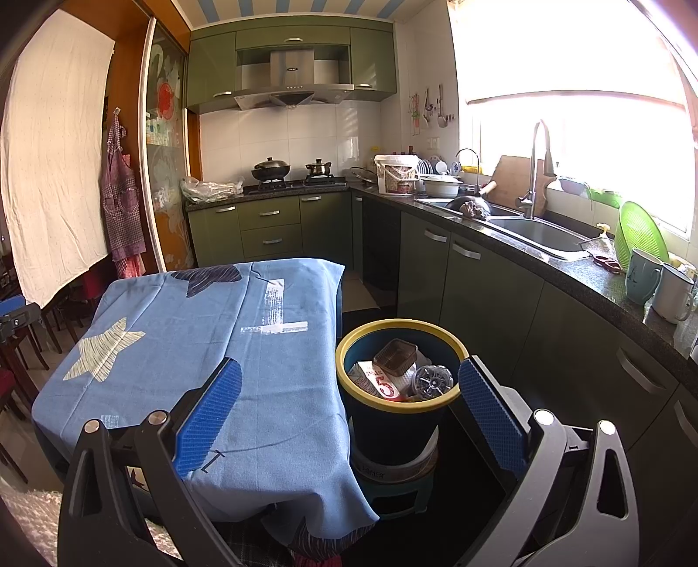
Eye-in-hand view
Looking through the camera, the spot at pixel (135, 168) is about 1040 millimeters away.
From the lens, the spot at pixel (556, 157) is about 814 millimeters away.
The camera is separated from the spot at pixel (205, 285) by 609 millimeters.
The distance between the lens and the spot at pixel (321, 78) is 1960 millimeters.
